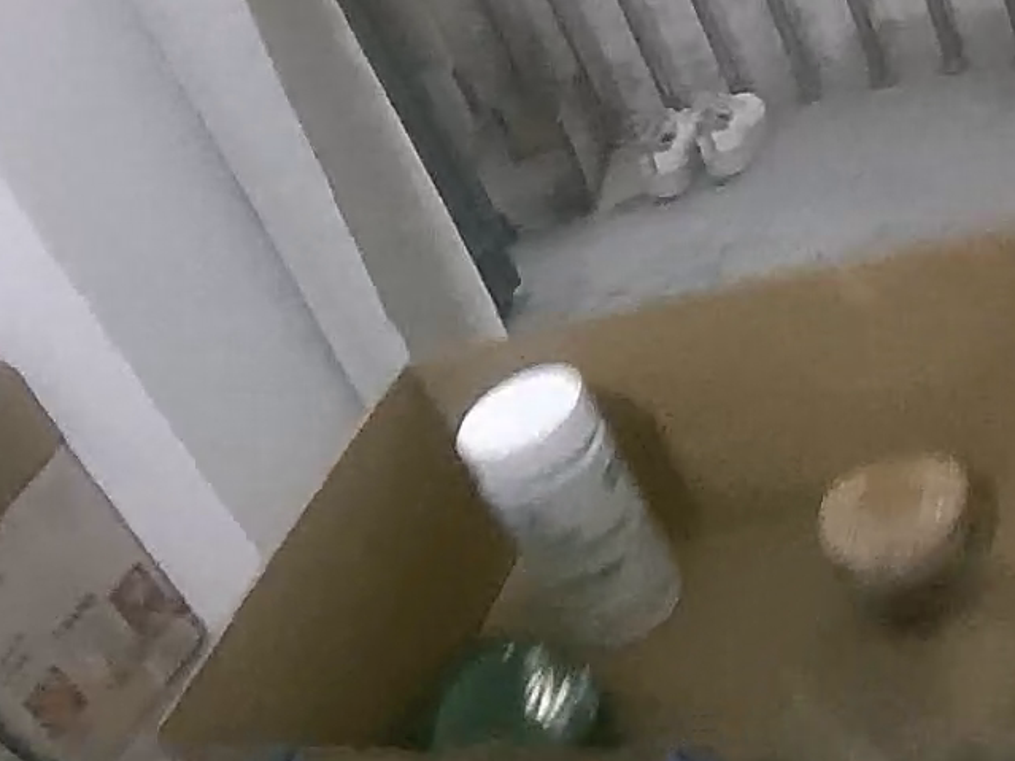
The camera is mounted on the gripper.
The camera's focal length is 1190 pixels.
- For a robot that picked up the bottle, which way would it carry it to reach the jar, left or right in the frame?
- right
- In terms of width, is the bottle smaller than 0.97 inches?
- nope
